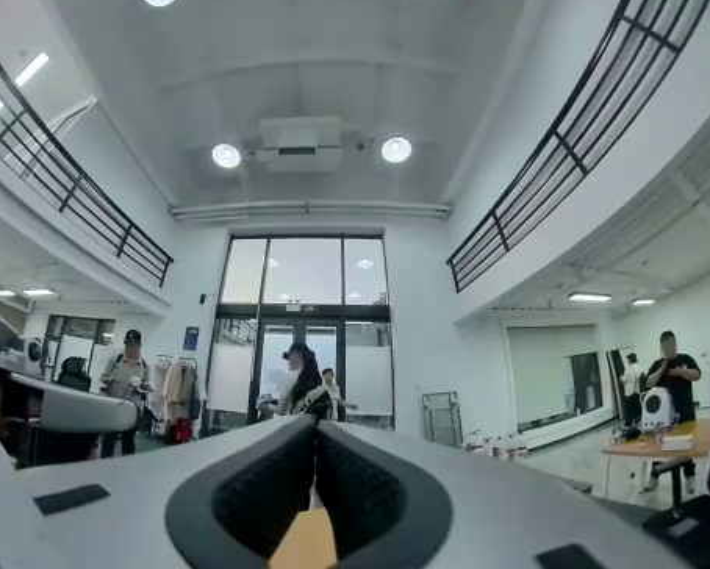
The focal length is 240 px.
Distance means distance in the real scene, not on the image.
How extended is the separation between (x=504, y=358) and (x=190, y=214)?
267.16 inches

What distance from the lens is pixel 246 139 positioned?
3.89 meters

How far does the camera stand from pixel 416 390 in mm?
3639

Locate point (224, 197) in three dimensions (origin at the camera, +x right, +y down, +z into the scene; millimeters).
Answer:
(-2803, -1973, 4570)

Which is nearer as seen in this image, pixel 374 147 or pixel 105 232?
pixel 105 232

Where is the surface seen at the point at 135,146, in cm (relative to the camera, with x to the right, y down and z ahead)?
(-356.6, -247.6, 266.3)

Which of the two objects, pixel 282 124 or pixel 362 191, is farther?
pixel 362 191

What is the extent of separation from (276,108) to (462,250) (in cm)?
413.1

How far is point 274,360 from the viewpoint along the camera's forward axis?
375.8 cm

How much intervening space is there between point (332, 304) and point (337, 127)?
3007 mm

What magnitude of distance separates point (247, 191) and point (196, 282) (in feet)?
6.82

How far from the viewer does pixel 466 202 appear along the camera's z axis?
4.05m

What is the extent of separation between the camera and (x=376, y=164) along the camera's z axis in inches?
187.42

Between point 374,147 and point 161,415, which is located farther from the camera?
point 374,147

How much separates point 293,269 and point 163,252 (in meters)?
2.61

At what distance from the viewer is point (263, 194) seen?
463.7 centimetres

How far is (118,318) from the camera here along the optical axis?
10.968ft

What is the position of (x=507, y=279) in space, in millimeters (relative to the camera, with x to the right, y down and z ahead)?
(1928, -91, 2803)

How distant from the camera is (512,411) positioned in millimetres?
3554

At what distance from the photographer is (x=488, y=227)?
340.0 centimetres

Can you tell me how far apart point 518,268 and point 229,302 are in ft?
15.02
